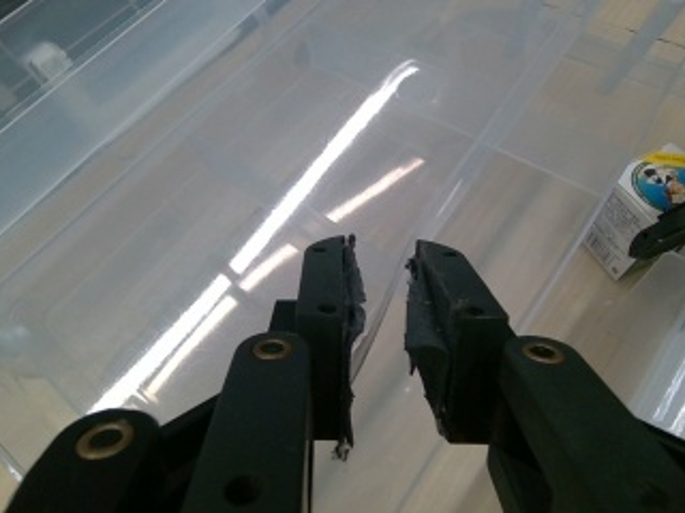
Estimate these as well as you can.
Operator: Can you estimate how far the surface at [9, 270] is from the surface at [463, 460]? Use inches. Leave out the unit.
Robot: 13.7
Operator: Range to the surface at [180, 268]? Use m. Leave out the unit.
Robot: 0.338
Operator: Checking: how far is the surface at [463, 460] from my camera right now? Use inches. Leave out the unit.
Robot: 10.3
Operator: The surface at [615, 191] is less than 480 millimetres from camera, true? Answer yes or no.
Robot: Yes
